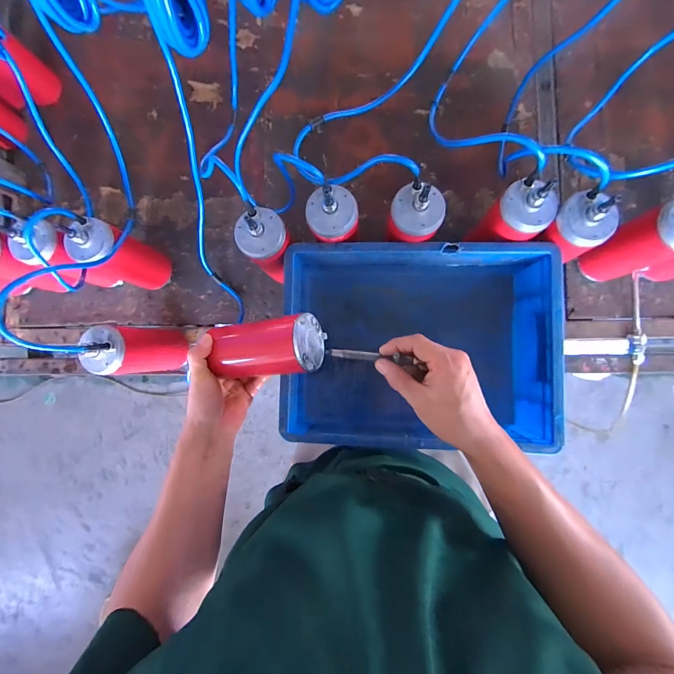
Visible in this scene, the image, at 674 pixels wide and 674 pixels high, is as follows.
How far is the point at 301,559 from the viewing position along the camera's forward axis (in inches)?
10.73

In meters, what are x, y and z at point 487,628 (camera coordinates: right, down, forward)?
(0.099, 0.193, 0.215)

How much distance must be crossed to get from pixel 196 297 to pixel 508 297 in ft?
1.954

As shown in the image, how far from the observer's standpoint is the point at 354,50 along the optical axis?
652mm

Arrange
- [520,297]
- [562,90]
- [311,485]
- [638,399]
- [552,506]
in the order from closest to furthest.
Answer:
[552,506] < [311,485] < [520,297] < [562,90] < [638,399]

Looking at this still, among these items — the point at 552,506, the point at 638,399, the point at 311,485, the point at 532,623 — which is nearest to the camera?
the point at 532,623

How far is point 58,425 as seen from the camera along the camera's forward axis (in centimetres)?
147.1

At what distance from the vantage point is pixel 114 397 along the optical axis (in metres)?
1.449

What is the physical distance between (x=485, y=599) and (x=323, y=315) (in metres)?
0.445

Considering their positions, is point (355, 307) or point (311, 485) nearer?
point (311, 485)

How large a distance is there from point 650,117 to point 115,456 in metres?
2.003

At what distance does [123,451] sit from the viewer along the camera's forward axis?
4.713 ft

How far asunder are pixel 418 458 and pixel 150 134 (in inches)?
33.93

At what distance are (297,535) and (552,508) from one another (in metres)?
0.246

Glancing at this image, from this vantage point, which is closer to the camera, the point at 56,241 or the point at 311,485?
the point at 311,485

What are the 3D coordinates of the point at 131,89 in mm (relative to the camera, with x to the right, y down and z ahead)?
(-442, -535, 703)

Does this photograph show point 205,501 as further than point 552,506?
Yes

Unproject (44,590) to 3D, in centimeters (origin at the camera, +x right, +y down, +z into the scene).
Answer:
(-128.1, 111.0, 142.7)

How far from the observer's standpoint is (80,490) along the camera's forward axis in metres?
1.450

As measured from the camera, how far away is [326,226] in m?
0.467

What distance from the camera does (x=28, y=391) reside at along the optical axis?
155.1 cm

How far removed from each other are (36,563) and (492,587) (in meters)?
2.023

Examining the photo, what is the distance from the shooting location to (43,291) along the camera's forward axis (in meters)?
0.688
